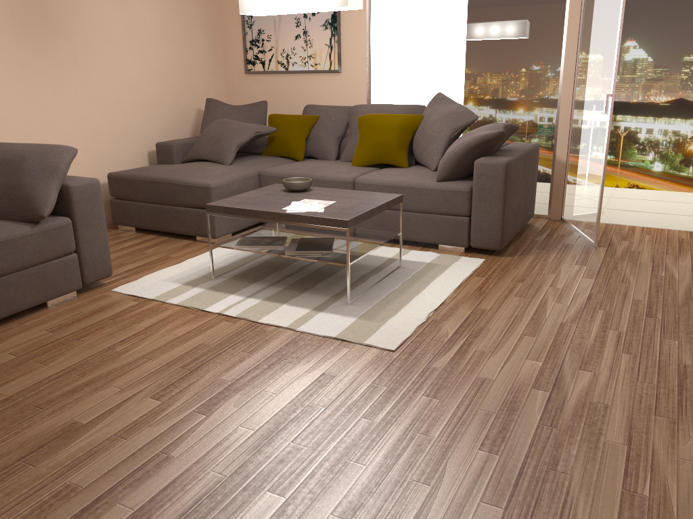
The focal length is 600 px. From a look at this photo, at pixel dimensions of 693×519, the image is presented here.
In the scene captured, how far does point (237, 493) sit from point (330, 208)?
2170 mm

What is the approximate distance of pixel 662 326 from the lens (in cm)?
342

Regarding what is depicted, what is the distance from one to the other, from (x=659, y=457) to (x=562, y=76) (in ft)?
13.4

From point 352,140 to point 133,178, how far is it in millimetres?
2078

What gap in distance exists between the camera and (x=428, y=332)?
3.40 metres

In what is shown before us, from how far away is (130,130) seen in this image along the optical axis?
604 centimetres

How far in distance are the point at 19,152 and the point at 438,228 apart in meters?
3.05

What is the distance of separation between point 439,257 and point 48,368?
2.87 m

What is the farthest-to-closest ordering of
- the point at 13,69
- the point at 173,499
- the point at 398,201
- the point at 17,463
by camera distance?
1. the point at 13,69
2. the point at 398,201
3. the point at 17,463
4. the point at 173,499

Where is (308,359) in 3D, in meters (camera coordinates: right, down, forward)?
(-0.20, 0.52, 3.11)

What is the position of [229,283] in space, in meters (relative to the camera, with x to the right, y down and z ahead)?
(-0.82, 0.17, 4.21)

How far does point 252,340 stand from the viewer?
3.33 metres

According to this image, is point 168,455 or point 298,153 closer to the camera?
point 168,455

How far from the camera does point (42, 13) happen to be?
16.6 feet

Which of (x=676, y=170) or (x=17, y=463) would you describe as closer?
(x=17, y=463)

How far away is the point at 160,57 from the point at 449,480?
218 inches

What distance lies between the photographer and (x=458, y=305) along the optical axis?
148 inches

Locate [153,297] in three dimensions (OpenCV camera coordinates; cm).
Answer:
(-127, 25, 397)

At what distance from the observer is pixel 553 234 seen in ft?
17.5

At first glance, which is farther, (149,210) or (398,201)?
(149,210)

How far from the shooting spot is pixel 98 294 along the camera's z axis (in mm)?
4056

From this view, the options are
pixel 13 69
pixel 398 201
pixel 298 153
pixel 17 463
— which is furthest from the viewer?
pixel 298 153

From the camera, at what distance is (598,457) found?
2.29 m
